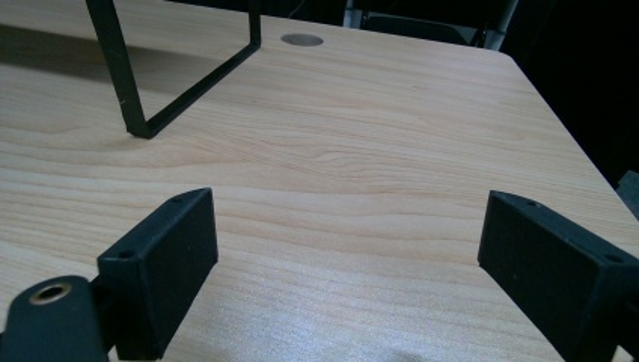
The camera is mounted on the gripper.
Does the spot at pixel (470, 58) or the spot at pixel (256, 337) sit farther from the camera?

spot at pixel (470, 58)

Could you tell me how far apart the spot at pixel (30, 180) and the spot at pixel (452, 86) really are? Answer in mm. Just the number.

396

Quick one: depth of the spot at pixel (30, 180)? Answer in mm. Just the number.

199

depth from camera for the spot at pixel (448, 20)
Answer in mm. Just the number.

1245

